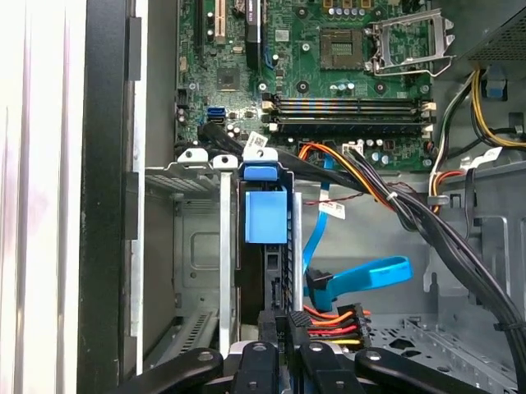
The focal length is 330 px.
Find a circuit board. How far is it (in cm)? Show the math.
Pixel: (316, 43)
Edges: (177, 85), (430, 85)
Size in the image = 430 - 177 = 253 px
Physical size ≈ 24.2 cm
Depth = focal length × physical size / size in the image = 330 × 24.2 / 253 = 31.6 cm
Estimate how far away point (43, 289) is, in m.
0.32
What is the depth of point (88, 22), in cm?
15.0
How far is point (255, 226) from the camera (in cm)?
16.3
